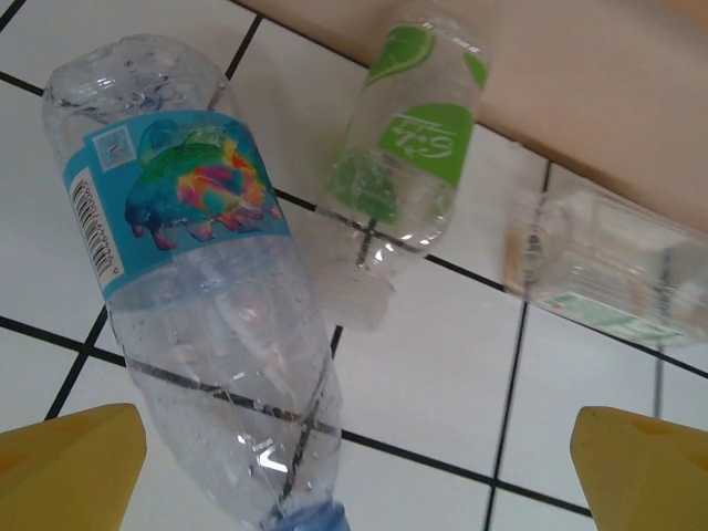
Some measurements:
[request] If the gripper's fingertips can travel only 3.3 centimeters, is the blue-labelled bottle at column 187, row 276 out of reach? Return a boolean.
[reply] True
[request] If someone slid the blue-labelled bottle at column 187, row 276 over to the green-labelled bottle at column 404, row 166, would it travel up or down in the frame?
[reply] Up
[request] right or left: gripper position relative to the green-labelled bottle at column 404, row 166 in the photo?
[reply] Left
